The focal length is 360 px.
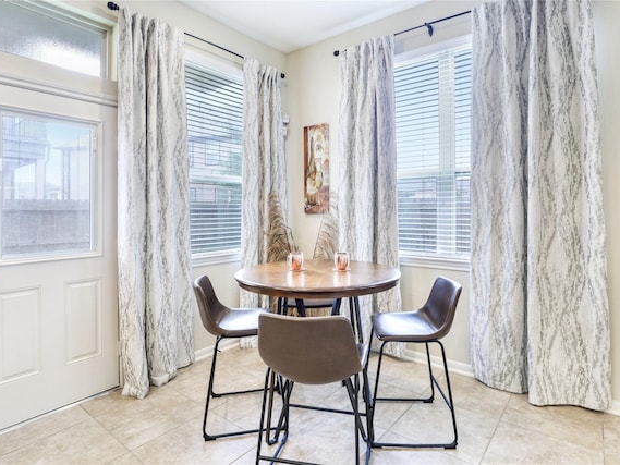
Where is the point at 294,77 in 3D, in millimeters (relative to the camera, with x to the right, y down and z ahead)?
(-156, -1611, 3714)

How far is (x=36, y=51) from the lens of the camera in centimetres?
219

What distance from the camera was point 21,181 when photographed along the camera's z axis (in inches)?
83.2

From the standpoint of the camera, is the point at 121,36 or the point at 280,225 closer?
the point at 121,36

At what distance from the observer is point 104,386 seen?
2480mm

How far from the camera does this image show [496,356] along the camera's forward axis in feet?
8.02

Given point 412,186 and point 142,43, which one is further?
point 412,186

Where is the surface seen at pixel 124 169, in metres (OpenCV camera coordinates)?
(-1.23, -0.42, 2.40)

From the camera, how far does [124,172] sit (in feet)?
7.86

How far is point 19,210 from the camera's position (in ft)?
6.94

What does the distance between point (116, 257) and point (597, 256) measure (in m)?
3.09

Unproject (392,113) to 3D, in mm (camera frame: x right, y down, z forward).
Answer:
(680, -972, 2906)

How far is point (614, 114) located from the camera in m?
2.12

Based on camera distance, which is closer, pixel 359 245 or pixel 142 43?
pixel 142 43

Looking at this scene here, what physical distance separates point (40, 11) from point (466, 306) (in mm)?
3496

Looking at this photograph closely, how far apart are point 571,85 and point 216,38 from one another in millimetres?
2714

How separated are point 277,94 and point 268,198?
1038 millimetres

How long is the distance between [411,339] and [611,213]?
1500 mm

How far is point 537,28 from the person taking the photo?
2.23 metres

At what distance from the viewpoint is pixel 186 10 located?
2.88 metres

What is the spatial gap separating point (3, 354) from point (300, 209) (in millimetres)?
2518
